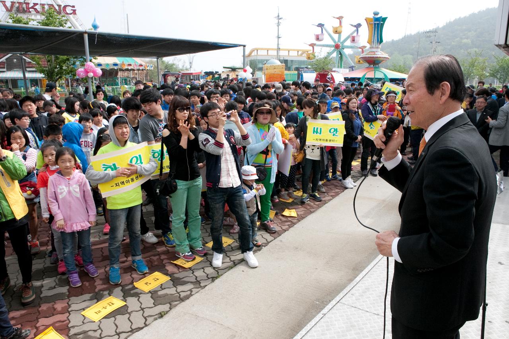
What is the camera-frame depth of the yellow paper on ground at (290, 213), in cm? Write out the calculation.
Edge pixels: (281, 213), (297, 215)
Physical span across the view ~ 27.0 cm
Apparent span = sqrt((297 - 281)**2 + (215 - 213)**2) = 16 px
Focal length ~ 330 px
Depth = focal length * physical span / apparent span = 330 * 27.0 / 16 = 556.9 cm
